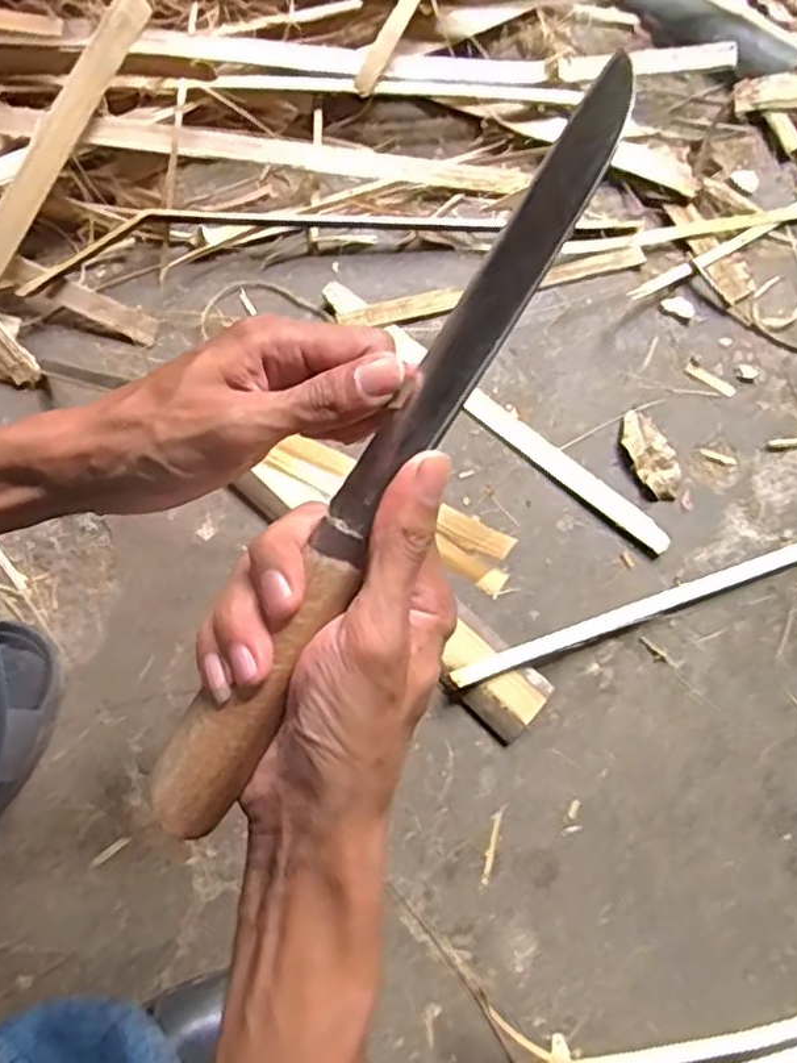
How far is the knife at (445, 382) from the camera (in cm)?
26.1
